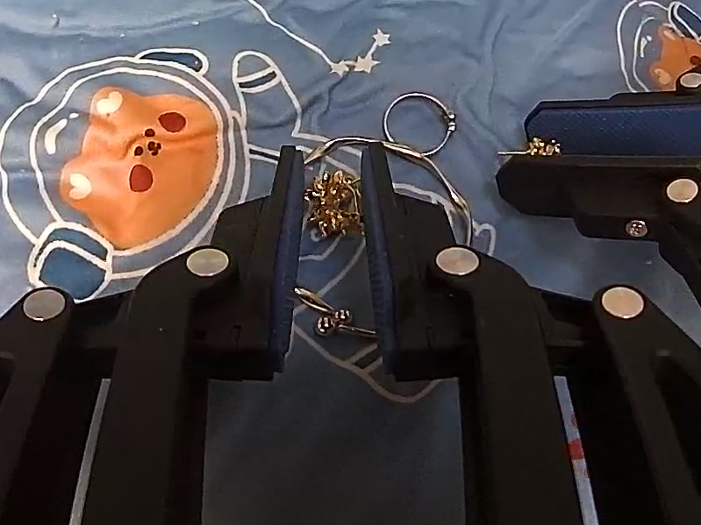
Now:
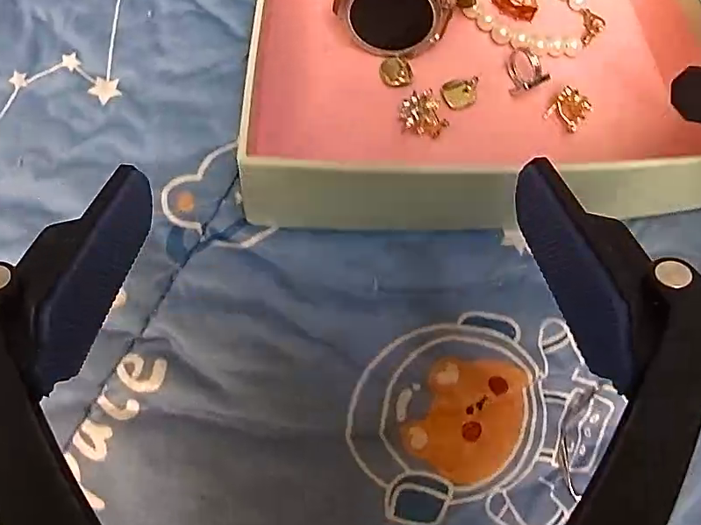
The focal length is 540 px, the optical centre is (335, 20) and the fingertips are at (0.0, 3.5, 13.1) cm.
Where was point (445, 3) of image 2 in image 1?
out of view
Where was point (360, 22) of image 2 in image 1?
out of view
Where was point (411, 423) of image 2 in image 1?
[69, 165]
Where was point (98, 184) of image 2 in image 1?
out of view
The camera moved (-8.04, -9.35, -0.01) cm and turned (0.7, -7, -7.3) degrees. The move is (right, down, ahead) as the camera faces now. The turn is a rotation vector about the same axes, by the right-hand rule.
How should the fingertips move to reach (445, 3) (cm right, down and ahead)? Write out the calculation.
Match in image 1: out of view, so can't triangulate
Estimated depth ~ 21.8 cm
Right of the camera = (x - centre x) * depth / focal length = (445 - 335) * 21.8 / 540 = 4.4 cm
Down from the camera = (y - centre y) * depth / focal length = (3 - 20) * 21.8 / 540 = -0.7 cm
From the fingertips = (right, down, depth) - fingertips = (4.4, -0.7, 21.8) - (0.0, 3.5, 13.1) = (4.4, -4.2, 8.7) cm
Between the fingers? no
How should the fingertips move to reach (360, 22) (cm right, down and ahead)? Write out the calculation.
Match in image 1: out of view, so can't triangulate
Estimated depth ~ 22.1 cm
Right of the camera = (x - centre x) * depth / focal length = (360 - 335) * 22.1 / 540 = 1.0 cm
Down from the camera = (y - centre y) * depth / focal length = (22 - 20) * 22.1 / 540 = 0.1 cm
From the fingertips = (right, down, depth) - fingertips = (1.0, 0.1, 22.1) - (0.0, 3.5, 13.1) = (1.0, -3.4, 9.0) cm
Between the fingers? no
